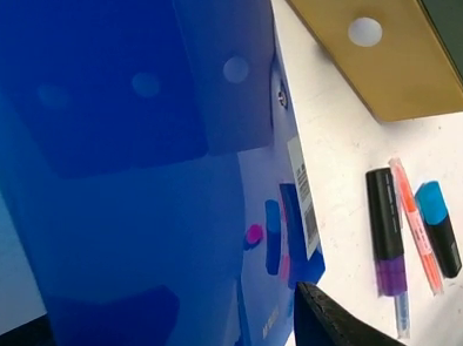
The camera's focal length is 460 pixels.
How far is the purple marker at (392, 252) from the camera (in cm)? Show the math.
Physical span ≈ 2.6 cm
Endpoints: (373, 255), (404, 251)
Span in the image = √((404 − 373)² + (255 − 251)²) = 31 px
Depth = focal length × physical span / span in the image = 460 × 2.6 / 31 = 38.6 cm
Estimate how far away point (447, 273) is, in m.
0.457
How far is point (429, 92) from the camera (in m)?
0.330
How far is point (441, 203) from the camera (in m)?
0.425
